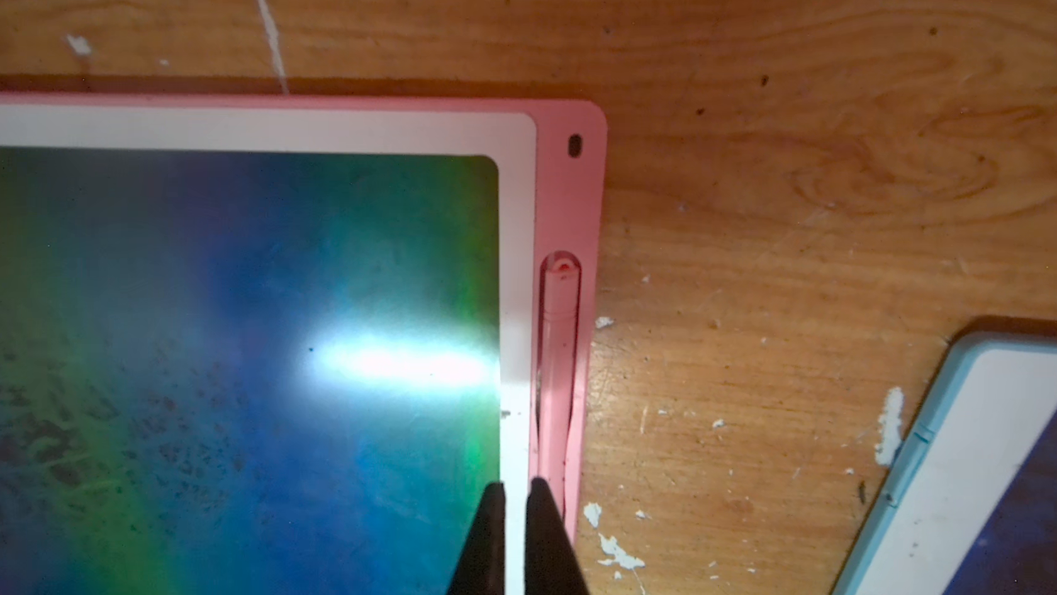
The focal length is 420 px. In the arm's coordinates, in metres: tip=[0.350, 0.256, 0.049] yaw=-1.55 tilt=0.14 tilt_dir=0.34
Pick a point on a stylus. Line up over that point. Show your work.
Stylus: at (561, 268)
Spot straight below the gripper: (528, 415)
Error right in the picture ~ 0.008 m
Error up in the picture ~ 0.043 m
Picture right, in the arm's axes = (cos(yaw), sin(yaw)) = (cos(-1.55), sin(-1.55)) = (0.021, -1.000)
Picture up, in the arm's axes = (-sin(yaw), cos(yaw)) = (1.000, 0.021)
Move = error right * picture right + error up * picture up = 0.008 * (0.021, -1.000) + 0.043 * (1.000, 0.021) = (0.043, -0.007) m
Goal = tip + move = (0.350, 0.256) + (0.043, -0.007) = (0.393, 0.249) m
Length of the move = sqrt(0.043**2 + (-0.007)**2) = 0.044 m
Already lined up (within 0.02 m)? 0.044 >= 0.02, so no
